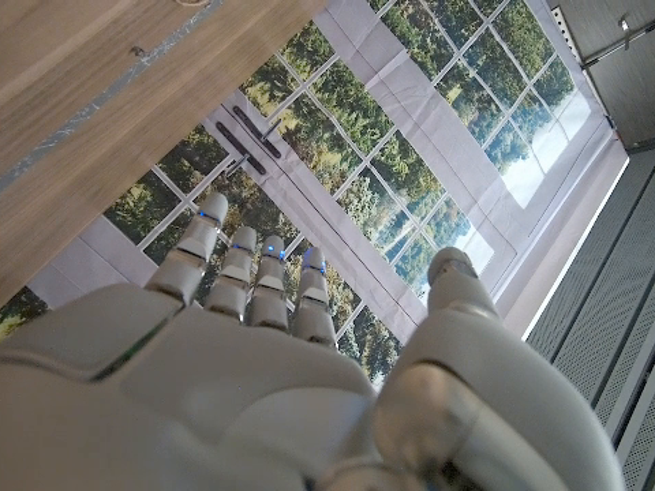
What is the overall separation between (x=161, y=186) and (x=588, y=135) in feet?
3.877

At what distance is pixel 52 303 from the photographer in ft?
1.572

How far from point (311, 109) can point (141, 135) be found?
355mm

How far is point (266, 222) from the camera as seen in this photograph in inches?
24.05

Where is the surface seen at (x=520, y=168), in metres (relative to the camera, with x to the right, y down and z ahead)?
(0.525, -0.193, 0.864)

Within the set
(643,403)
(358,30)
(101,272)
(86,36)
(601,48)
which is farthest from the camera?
(601,48)

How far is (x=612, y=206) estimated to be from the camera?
177.6cm

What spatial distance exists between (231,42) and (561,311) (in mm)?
1807

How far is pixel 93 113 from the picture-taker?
305 mm

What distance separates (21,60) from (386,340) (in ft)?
2.257

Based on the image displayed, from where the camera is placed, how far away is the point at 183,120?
504mm

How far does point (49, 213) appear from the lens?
374 mm

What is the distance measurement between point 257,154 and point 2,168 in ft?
1.307

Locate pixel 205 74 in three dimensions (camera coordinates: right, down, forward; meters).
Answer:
(-0.182, -0.234, 0.449)

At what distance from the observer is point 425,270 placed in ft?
2.447

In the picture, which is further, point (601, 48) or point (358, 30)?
point (601, 48)

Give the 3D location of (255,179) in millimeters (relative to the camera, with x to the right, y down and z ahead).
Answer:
(-146, -122, 607)

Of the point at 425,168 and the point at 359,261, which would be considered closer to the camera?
the point at 359,261

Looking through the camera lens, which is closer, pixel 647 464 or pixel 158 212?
pixel 158 212

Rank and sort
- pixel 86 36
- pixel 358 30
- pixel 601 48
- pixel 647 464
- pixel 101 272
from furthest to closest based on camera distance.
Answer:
pixel 601 48
pixel 647 464
pixel 358 30
pixel 101 272
pixel 86 36

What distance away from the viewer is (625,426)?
111.0 centimetres

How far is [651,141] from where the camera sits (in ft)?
6.087
